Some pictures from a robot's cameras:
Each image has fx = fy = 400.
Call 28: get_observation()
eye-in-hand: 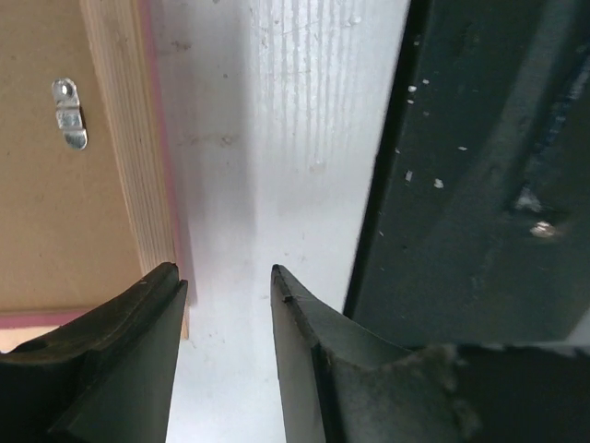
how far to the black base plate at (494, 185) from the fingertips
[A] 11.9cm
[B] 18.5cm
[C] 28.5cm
A
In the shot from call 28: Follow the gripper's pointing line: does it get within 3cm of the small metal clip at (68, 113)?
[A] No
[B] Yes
A
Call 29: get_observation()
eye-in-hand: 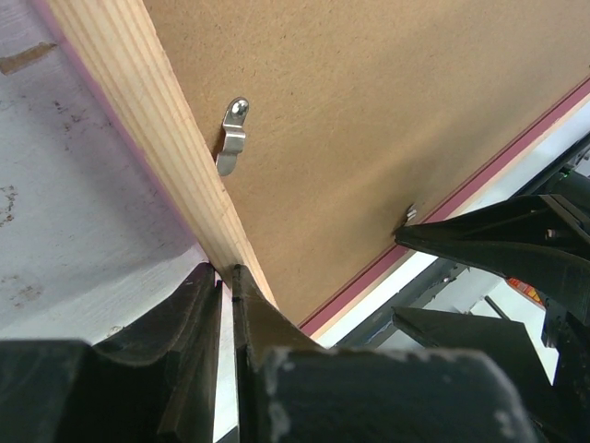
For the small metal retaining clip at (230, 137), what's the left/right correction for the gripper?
0.3cm right
